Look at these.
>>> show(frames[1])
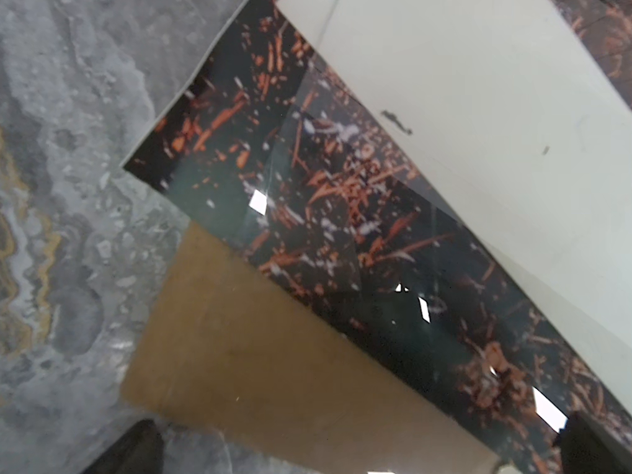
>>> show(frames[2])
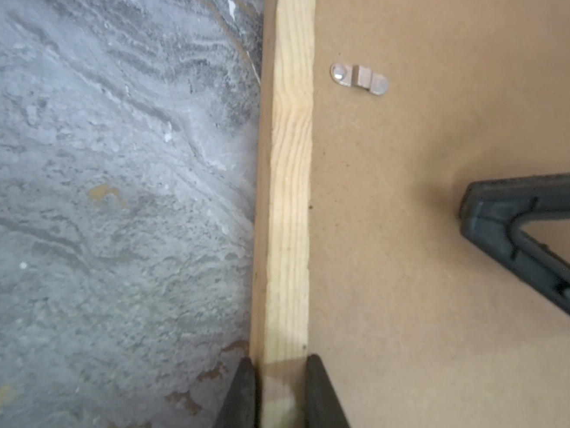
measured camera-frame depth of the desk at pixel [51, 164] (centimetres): 9.1
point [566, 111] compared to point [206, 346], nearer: point [206, 346]
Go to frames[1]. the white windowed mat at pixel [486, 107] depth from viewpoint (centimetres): 9.6
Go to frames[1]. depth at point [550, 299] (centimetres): 10.4
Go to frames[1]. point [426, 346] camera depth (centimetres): 10.5
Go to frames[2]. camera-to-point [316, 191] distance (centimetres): 10.9
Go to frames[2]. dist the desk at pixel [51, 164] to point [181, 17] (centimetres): 6.6
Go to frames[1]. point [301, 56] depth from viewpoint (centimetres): 9.4
